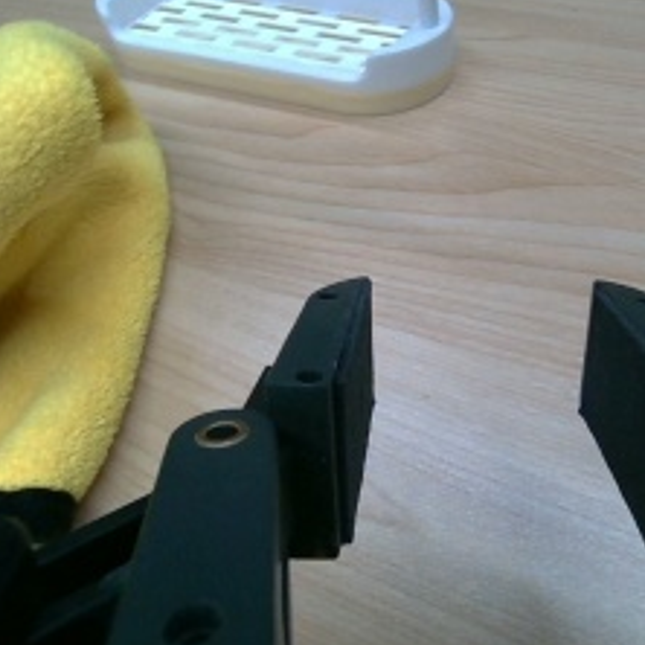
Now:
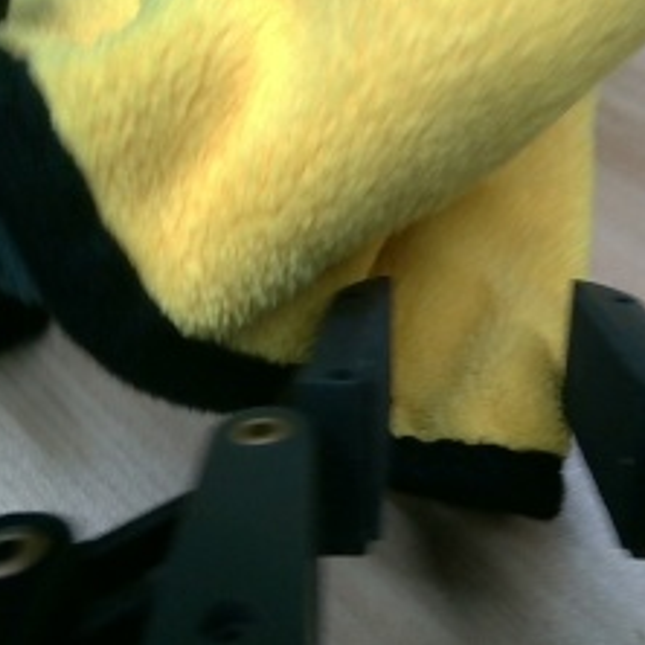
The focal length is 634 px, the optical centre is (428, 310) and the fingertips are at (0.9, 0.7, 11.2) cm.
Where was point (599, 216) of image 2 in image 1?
[171, 304]
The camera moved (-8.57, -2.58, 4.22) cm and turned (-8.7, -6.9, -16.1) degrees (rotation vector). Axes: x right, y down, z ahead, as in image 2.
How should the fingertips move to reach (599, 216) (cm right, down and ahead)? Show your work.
Same point in image 1: (171, 304)
Lens distortion: small
With the camera's turn undone = (171, 304) rotated by (8.7, 6.9, 16.1) degrees = (276, 150)
Parallax in x = 276 - 599 = -323 px
Pixels from centre = 276 - 428 = -152 px
Depth = (focal length * move right - pixels from centre * move ahead) / parallax = (634 * (-8.57) - (-152) * 4.22) / (-323) = (-5433.38 - (-641.44)) / (-323) = -4791.94 / (-323) = 14.8 cm
Right of the camera = (x - centre x) * depth / focal length = (599 - 428) * 14.8 / 634 = 4.0 cm
Down from the camera = (y - centre y) * depth / focal length = (216 - 310) * 14.8 / 634 = -2.2 cm
From the fingertips = (right, down, depth) - fingertips = (4.0, -2.2, 14.8) - (0.9, 0.7, 11.2) = (3.1, -2.9, 3.6) cm
Would closing now pinch that exact spot? no
